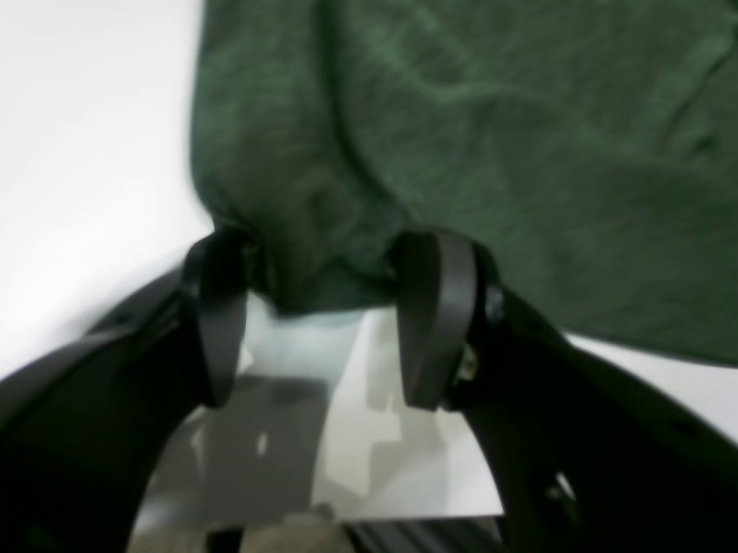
Q: Along the optical axis, what's the offset from pixel (34, 64) to pixel (619, 289)? Answer in millimetres.
A: 68
Q: Estimate depth: pixel (620, 282). Answer in millimetres.
A: 176
Q: At what distance from the camera does pixel (210, 459) appear? Answer in millimetres.
A: 126
Q: What's the z-distance of pixel (38, 161) from the camera? Answer in millimetres.
A: 109
